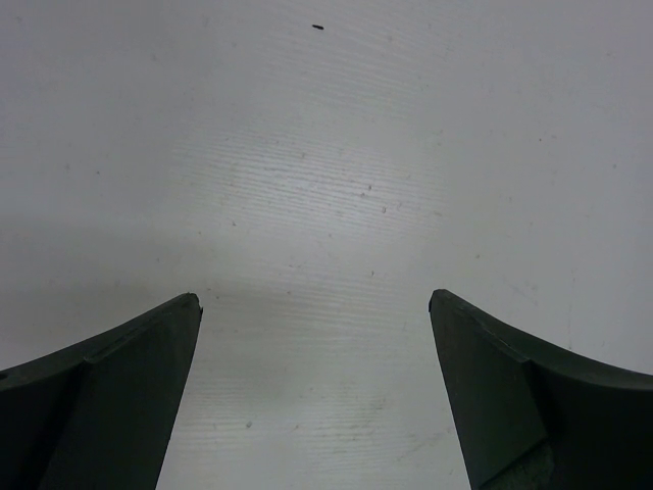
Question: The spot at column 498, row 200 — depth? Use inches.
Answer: 12.1

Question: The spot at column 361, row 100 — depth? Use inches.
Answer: 10.6

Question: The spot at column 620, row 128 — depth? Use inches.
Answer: 13.4

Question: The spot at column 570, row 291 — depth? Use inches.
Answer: 13.2

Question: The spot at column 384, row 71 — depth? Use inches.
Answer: 10.8

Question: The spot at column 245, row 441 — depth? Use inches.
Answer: 10.3

